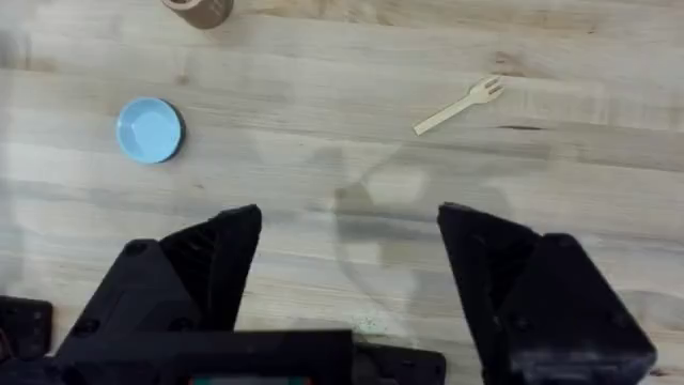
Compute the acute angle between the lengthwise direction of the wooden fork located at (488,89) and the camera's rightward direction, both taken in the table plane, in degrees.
27
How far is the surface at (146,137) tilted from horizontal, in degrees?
2
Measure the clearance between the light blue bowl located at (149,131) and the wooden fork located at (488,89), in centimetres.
27.7
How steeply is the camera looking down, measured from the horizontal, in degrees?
85
